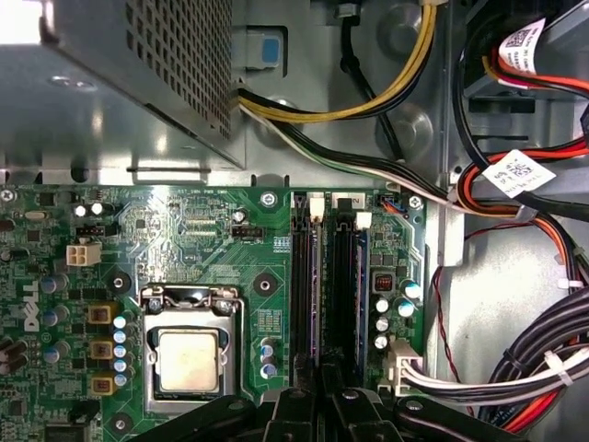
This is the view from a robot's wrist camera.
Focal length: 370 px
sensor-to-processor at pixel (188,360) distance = 18 centimetres
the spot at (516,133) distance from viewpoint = 18 centimetres
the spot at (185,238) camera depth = 18 centimetres
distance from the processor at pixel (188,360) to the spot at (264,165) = 11 centimetres
